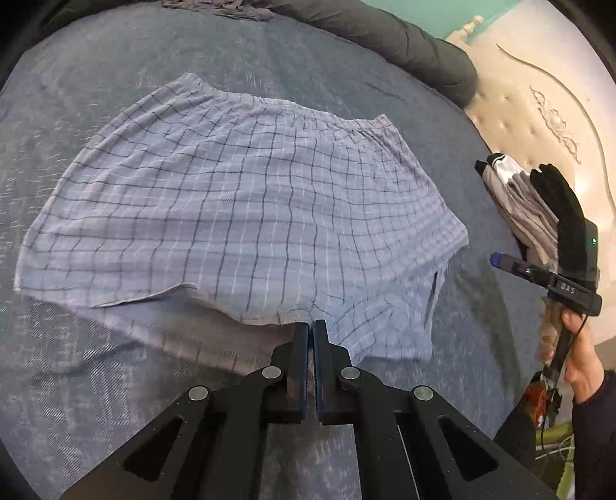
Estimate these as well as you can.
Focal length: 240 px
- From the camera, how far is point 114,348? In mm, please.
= 100
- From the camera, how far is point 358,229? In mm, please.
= 213
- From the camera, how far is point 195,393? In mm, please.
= 68
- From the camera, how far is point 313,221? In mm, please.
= 190
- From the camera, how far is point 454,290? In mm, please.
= 272
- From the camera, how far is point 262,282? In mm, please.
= 150
